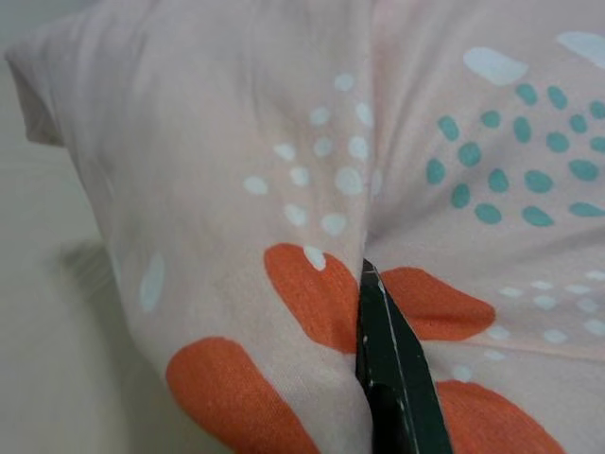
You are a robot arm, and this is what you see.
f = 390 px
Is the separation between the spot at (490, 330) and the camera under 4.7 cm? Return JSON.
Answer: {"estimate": false}
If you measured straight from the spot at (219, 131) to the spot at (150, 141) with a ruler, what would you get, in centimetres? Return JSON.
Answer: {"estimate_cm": 2.1}
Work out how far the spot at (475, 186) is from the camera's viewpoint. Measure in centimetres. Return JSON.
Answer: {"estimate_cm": 11.1}
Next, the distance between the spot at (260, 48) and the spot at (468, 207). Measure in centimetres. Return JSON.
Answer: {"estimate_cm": 7.8}
